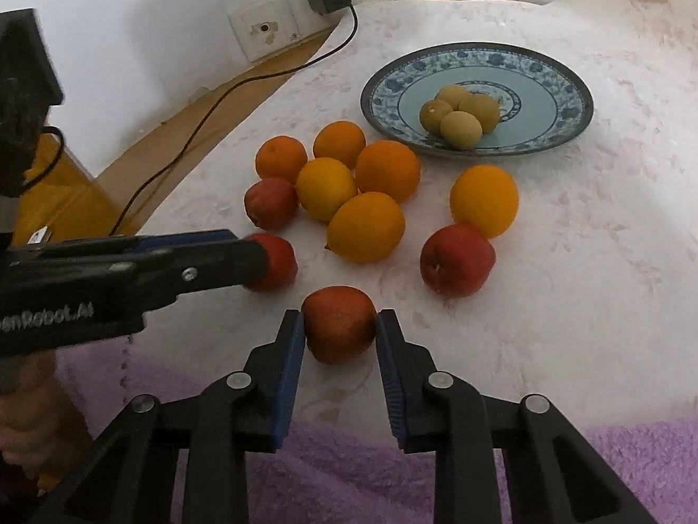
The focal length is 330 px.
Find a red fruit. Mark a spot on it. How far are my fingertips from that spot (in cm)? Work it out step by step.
Where the fingertips would meet: pixel (343, 324), depth ≈ 12.9 cm
Red fruit: pixel (456, 259), depth ≈ 12.0 cm
Forward = object depth − fingertip depth = 12.0 − 12.9 = -0.9 cm
Right of the fingertips ≈ 4.4 cm
Down from the fingertips ≈ -2.7 cm
Total distance = √(forward² + right² + down²) = √((-0.9)² + 4.4² + (-2.7)²) = 5.2 cm
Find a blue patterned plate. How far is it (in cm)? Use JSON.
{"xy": [544, 102], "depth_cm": 19.1}
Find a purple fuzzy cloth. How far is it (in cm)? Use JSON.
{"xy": [334, 499], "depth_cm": 8.7}
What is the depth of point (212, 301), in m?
0.180
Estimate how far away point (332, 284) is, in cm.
16.2
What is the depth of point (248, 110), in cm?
33.5
